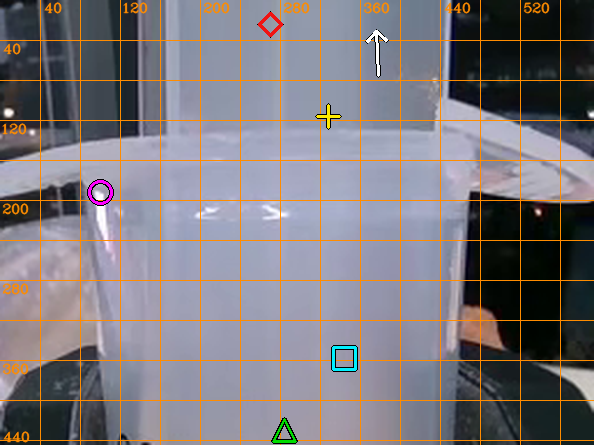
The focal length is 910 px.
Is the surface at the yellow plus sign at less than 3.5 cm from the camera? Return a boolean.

False

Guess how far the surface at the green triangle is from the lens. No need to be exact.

7 cm

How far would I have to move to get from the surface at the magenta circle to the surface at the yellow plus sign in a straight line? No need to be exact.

2 cm

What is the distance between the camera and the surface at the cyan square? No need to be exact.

7 cm

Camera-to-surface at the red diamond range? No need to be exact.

8 cm

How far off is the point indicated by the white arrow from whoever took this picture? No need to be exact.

8 cm

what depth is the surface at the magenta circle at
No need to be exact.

8 cm

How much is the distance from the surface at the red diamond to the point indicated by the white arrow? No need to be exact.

1 cm

